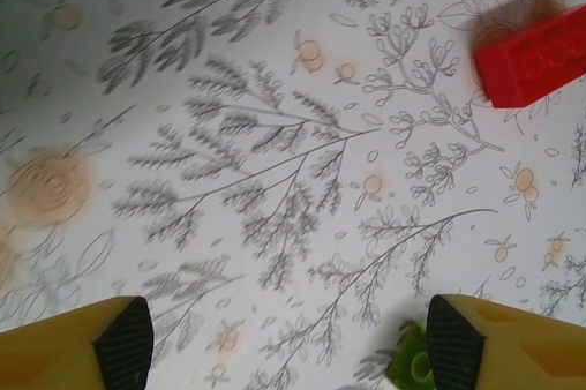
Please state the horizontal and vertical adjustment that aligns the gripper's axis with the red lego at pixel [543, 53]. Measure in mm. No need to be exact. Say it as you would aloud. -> right one hundred twenty-five millimetres, up twenty millimetres
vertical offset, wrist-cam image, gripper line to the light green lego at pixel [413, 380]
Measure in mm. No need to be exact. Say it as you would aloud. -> down one hundred eighteen millimetres
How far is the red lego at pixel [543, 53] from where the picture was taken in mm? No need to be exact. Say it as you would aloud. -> two hundred sixteen millimetres
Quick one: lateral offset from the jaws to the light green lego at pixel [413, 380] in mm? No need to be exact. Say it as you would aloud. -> right sixty-one millimetres
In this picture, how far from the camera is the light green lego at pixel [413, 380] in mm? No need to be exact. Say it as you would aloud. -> two hundred eleven millimetres
